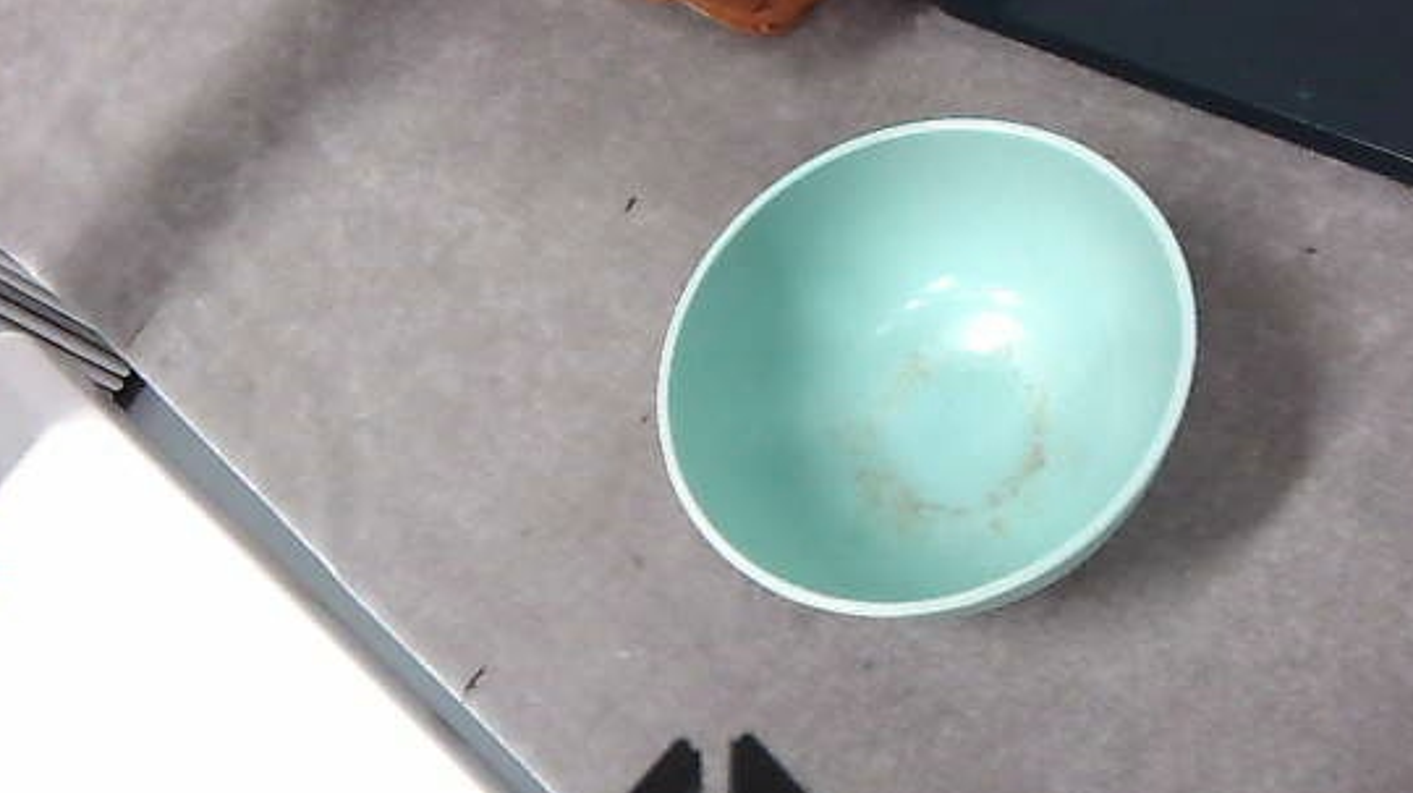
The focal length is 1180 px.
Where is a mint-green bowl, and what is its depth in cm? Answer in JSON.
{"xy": [930, 365], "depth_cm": 31.4}
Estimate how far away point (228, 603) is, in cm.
39.1
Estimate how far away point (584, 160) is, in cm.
39.5
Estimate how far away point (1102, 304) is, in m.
0.269
